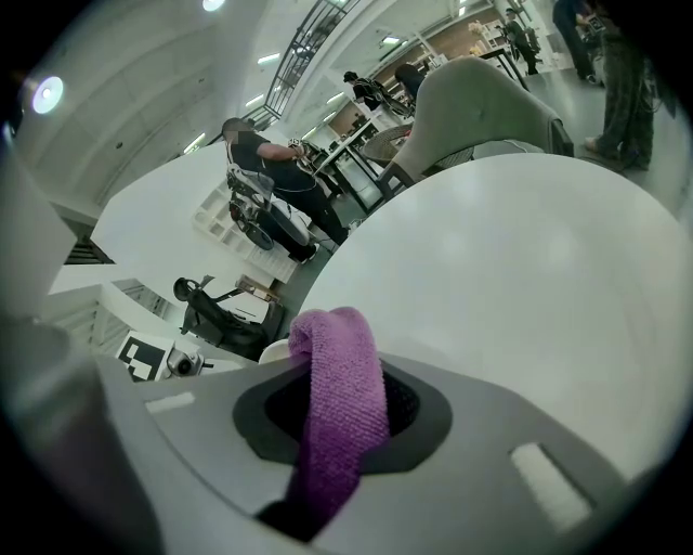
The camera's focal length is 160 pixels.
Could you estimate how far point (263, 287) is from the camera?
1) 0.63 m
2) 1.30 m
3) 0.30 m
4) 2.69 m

4) 2.69 m

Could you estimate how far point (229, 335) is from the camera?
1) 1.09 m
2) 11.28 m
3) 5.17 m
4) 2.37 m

1) 1.09 m

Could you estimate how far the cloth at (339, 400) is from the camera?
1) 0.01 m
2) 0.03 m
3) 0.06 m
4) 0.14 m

3) 0.06 m

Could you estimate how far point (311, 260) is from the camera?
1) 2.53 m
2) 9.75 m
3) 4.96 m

1) 2.53 m

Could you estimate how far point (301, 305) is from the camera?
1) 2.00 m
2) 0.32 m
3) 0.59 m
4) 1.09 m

1) 2.00 m

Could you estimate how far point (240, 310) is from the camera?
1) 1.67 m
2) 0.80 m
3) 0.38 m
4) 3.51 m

1) 1.67 m

